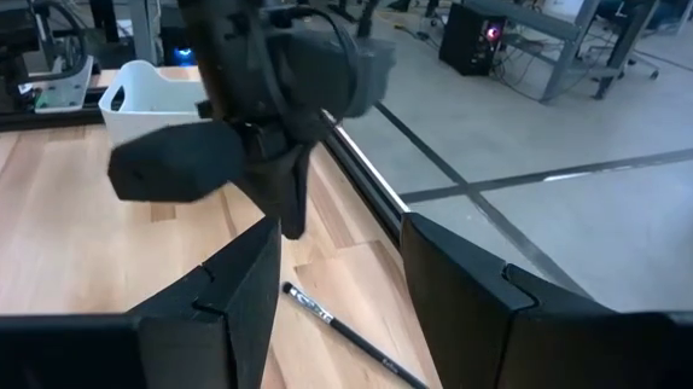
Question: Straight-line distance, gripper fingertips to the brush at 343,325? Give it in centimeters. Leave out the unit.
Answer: 20

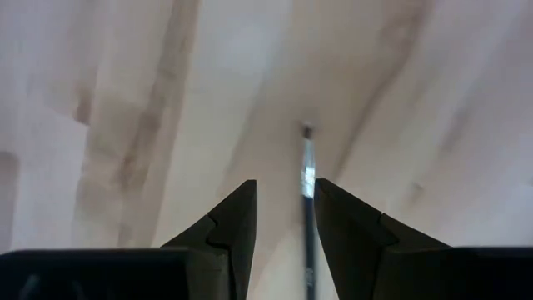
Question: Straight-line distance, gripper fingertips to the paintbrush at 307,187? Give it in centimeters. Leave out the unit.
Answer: 4

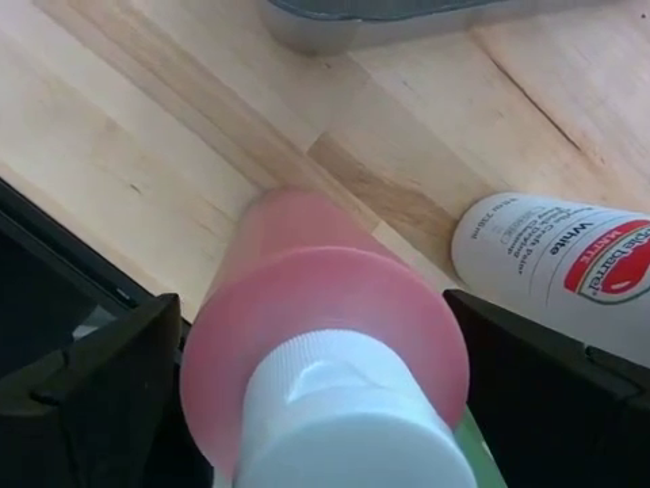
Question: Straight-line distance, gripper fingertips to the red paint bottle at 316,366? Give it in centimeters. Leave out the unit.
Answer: 5

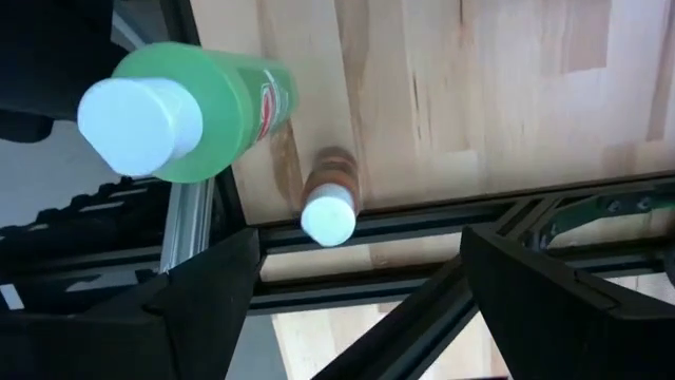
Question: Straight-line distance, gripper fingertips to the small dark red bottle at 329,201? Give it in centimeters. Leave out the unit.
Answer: 6

